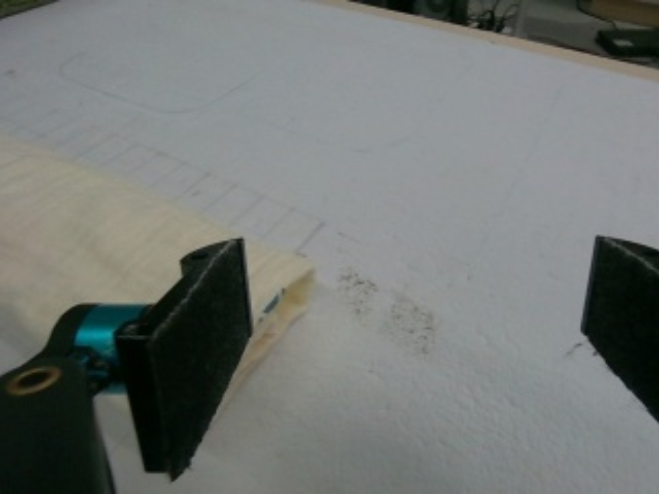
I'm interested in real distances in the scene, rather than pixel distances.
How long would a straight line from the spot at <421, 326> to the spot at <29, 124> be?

28.3cm

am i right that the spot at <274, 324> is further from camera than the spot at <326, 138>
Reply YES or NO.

NO

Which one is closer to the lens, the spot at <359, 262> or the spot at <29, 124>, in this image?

the spot at <359, 262>

